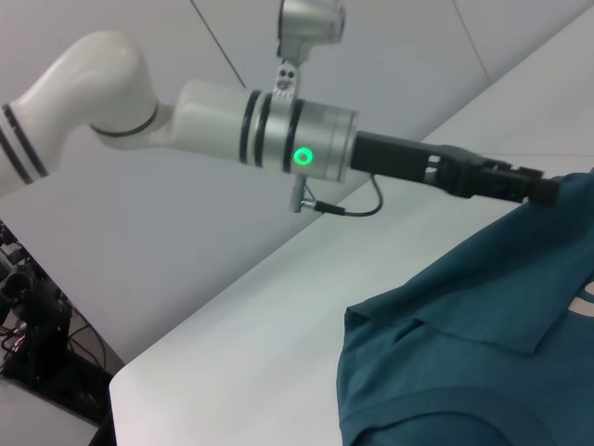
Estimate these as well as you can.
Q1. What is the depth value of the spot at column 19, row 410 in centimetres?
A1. 153.1 cm

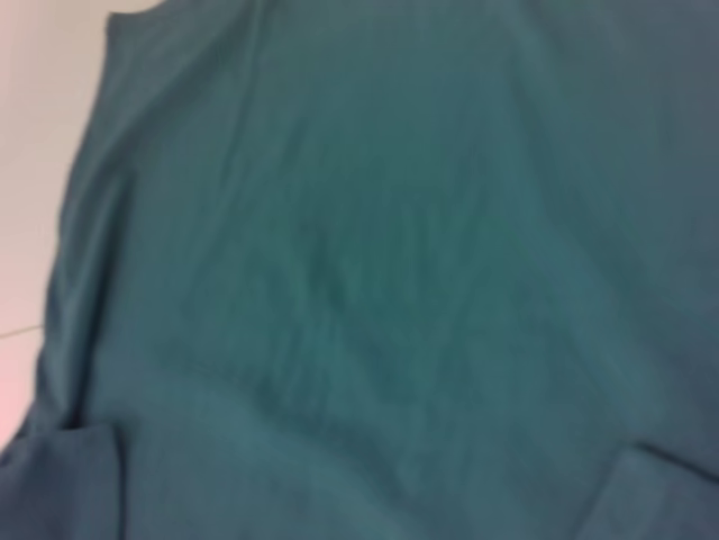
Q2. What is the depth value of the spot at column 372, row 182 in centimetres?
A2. 36.7 cm

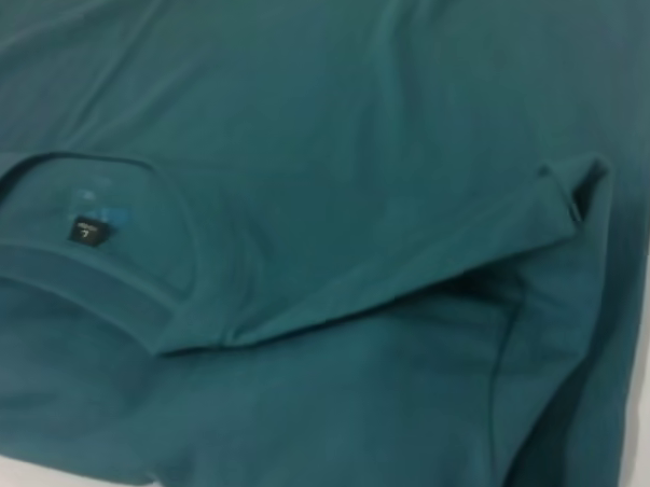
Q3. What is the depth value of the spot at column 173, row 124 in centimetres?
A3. 39.5 cm

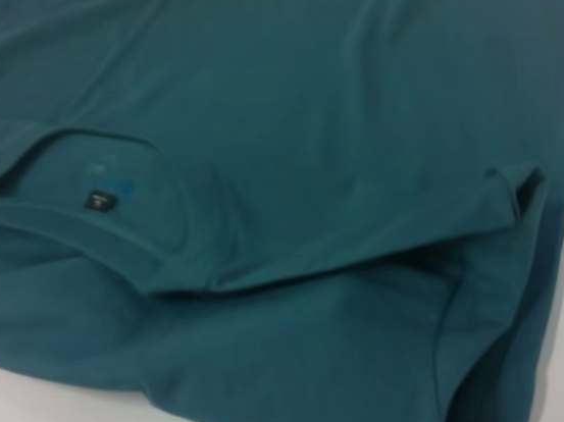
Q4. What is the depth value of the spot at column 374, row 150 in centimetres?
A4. 37.3 cm

